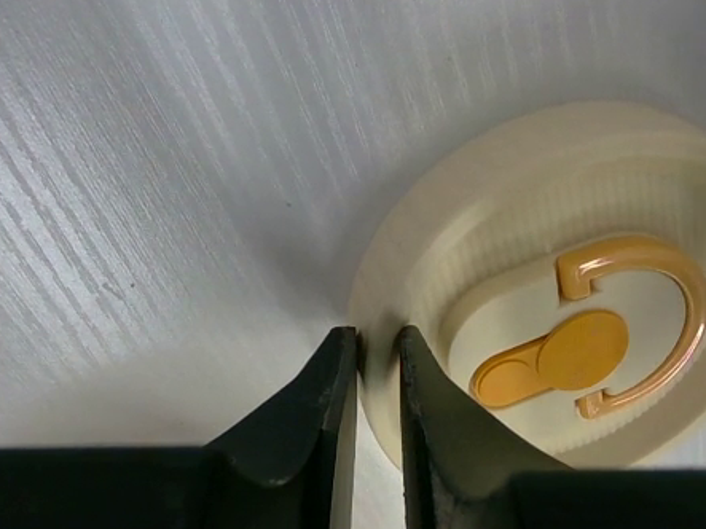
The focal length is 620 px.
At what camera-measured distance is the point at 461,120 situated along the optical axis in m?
0.133

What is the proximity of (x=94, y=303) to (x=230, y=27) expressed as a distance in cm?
6.7

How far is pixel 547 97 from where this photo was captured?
0.135m

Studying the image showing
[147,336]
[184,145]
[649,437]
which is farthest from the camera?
[649,437]

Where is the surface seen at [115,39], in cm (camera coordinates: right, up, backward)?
(-4.3, 4.0, -11.2)

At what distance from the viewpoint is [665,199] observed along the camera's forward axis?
5.44 inches

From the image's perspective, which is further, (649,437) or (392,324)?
(649,437)

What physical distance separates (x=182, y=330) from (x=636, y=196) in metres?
0.108

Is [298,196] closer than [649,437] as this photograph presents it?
Yes

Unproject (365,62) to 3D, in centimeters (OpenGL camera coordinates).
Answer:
(0.3, 4.0, -12.3)

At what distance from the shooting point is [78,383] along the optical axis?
14.9cm

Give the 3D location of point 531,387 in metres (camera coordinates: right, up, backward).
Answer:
(0.044, -0.030, -0.152)

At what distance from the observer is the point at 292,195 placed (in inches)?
5.30

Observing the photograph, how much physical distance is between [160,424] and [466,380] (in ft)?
0.258

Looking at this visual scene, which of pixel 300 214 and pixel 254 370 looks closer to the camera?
pixel 300 214

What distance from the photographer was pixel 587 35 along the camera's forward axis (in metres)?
0.129

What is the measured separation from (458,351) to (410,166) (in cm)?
4.4

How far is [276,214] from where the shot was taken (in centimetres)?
13.7

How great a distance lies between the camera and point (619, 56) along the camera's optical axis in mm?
133

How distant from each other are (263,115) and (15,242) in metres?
0.057

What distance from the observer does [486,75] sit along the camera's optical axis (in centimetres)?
12.9

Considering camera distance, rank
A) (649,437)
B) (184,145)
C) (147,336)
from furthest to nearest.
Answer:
1. (649,437)
2. (147,336)
3. (184,145)

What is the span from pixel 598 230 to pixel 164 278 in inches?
3.83
